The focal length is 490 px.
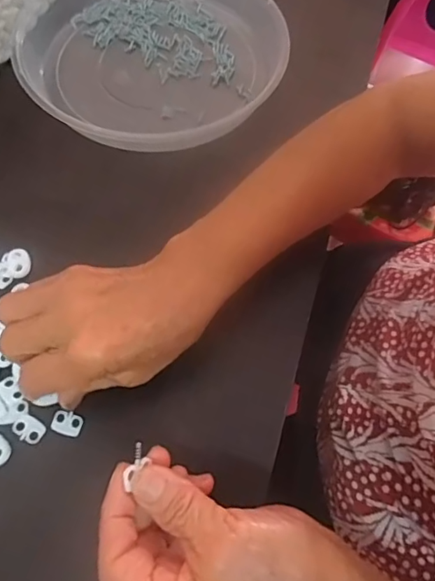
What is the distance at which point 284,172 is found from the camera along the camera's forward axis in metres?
0.320

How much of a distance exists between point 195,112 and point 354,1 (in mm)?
472

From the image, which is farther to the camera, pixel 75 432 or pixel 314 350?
pixel 314 350

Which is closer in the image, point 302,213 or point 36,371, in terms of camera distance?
point 36,371

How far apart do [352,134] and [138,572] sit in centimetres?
27.7

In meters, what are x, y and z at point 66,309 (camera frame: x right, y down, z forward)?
(-0.080, 0.008, 0.273)

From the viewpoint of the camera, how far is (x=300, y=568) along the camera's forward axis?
24.0 cm

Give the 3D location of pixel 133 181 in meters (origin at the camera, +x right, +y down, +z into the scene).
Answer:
(-0.067, -0.089, 0.393)

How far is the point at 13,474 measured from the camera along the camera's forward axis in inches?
12.53

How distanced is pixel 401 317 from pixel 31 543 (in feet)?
0.999

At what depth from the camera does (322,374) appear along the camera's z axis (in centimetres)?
60.1

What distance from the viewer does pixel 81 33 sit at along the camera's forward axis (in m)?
0.460

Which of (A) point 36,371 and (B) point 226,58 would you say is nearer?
(A) point 36,371

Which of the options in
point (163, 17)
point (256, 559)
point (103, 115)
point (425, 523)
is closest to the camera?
point (256, 559)

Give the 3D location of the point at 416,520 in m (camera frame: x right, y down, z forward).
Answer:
(0.142, 0.160, 0.361)

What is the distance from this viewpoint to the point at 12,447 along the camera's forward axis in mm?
323

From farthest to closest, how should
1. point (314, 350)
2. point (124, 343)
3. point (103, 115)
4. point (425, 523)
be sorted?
point (314, 350) → point (103, 115) → point (425, 523) → point (124, 343)

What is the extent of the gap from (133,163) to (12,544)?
265 millimetres

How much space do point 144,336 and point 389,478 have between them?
0.227m

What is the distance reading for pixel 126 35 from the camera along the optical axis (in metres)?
0.455

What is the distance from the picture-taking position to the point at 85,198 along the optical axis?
1.283 feet

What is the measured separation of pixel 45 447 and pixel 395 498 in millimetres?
246

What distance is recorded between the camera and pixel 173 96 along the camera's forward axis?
42.7cm
